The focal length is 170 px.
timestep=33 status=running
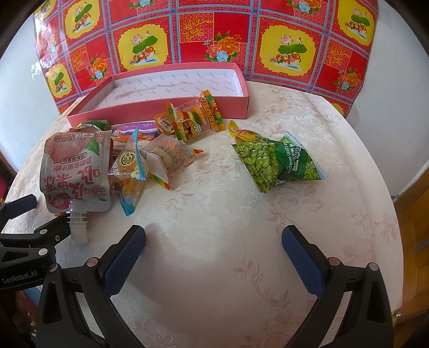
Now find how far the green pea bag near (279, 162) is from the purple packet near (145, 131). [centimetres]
13.4 centimeters
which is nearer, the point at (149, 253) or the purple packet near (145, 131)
the point at (149, 253)
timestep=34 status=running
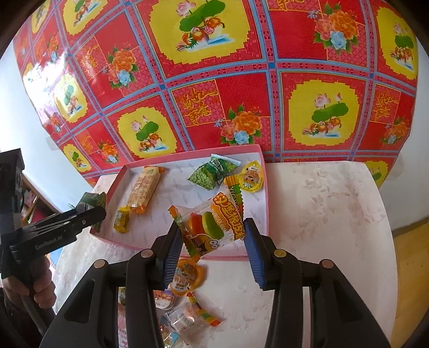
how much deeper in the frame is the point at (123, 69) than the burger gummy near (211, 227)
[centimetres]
6.5 centimeters
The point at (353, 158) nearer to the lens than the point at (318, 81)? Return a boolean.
false
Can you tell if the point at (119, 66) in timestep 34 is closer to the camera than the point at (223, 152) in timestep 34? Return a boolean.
true
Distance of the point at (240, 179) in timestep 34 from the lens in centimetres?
23.2 centimeters
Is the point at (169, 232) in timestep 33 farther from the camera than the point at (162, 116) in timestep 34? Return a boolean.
false
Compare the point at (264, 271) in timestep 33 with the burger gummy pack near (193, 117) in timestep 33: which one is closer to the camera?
the point at (264, 271) in timestep 33
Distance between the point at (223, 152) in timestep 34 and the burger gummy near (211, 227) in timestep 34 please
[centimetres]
18.3 centimeters
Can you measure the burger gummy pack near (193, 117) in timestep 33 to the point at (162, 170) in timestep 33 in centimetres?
6.5 centimeters
